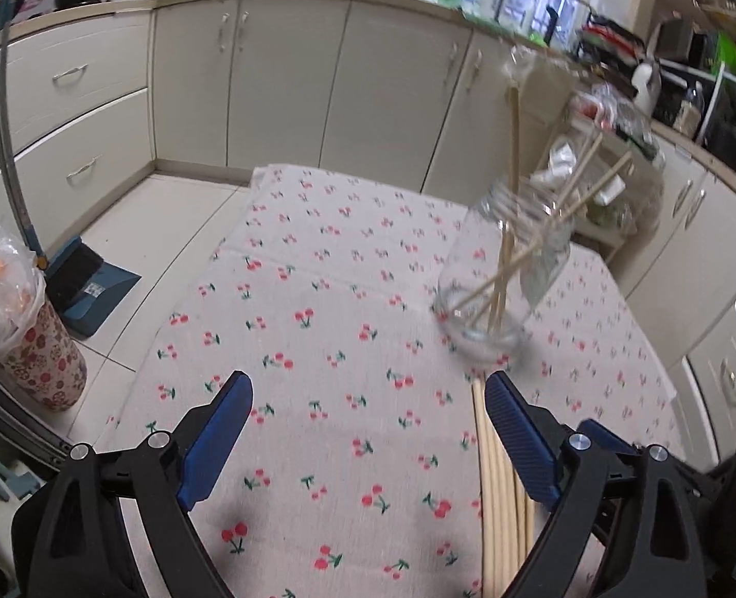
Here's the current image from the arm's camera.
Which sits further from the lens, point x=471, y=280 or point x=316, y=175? point x=316, y=175
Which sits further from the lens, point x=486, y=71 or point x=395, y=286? point x=486, y=71
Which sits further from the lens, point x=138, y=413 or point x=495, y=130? point x=495, y=130
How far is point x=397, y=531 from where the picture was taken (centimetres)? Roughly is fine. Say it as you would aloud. thirteen centimetres
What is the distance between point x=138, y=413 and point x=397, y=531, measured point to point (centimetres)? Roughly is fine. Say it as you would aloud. sixteen centimetres
